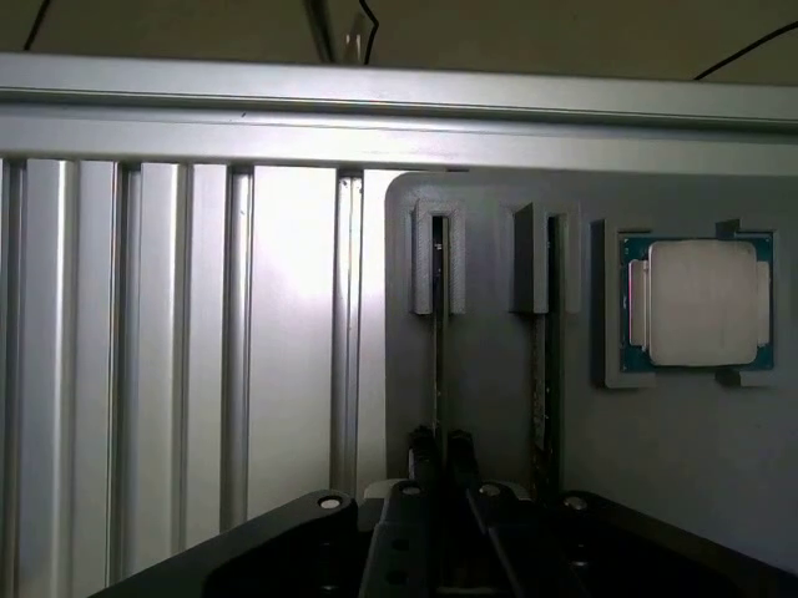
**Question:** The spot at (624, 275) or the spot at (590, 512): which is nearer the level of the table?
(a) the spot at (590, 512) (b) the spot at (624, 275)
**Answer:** (b)

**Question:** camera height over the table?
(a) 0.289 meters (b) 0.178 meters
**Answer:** (b)

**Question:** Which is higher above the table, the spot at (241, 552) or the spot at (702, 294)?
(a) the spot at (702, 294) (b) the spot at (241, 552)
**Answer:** (b)

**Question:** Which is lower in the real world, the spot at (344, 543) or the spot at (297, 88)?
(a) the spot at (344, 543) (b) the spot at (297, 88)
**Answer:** (b)

